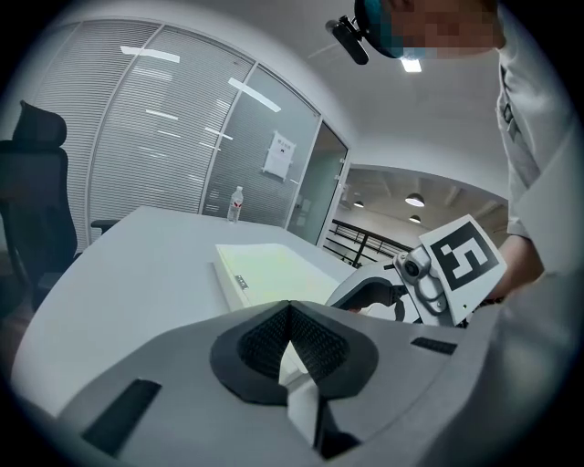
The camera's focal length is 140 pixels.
Prompt: Estimate depth: the folder @ column 273, row 269. Use a full sentence.
Response: The camera's distance to the folder @ column 273, row 269 comes out to 310 millimeters.

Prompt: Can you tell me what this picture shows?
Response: A fisheye view from a gripper shows a white table with a pale box-like item and a clear bottle on it, a person at the right beside another device with a black-and-white marker, and glass partitions with blinds behind.

Prompt: what depth is the spot at column 269, row 207 at
Answer in a sentence.
Response: As far as I can tell, the spot at column 269, row 207 is 1635 millimeters from the camera.

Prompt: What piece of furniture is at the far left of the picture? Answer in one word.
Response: Chair

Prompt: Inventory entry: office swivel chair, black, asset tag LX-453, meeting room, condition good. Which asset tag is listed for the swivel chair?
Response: LX-453

Prompt: Tell me whether the spot at column 172, row 319 is closer to the camera than the spot at column 277, row 193. Answer yes or no.
Response: yes

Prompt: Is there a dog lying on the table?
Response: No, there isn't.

